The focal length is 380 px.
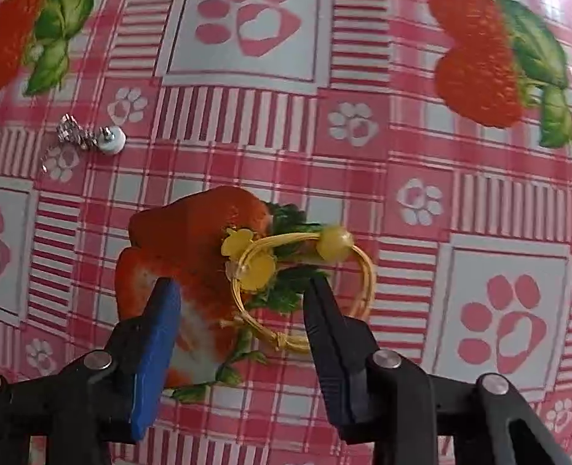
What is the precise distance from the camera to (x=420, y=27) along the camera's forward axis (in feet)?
0.481

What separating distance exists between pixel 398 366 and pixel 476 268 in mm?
87

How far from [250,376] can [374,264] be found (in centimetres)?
6.5

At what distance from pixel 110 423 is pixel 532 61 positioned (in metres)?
0.215

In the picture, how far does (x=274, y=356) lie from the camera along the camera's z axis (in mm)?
143

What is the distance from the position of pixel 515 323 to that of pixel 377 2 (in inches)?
6.11

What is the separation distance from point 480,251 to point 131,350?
0.134 m

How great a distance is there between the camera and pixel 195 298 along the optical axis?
0.144 m

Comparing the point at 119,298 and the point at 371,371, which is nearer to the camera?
the point at 371,371

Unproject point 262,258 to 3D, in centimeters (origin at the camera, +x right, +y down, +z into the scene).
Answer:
(-0.8, 1.0, 14.0)

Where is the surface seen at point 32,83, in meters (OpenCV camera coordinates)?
(-0.130, -0.075, 0.152)

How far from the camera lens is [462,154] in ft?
0.474

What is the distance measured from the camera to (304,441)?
0.464ft

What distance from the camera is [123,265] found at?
0.480 feet

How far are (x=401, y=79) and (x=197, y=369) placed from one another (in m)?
0.146

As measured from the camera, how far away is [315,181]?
146mm

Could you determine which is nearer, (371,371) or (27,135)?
(371,371)

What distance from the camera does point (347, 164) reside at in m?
0.146

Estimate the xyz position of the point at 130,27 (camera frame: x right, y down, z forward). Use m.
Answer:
(-0.074, -0.098, 0.152)

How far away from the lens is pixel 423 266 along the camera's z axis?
143 mm
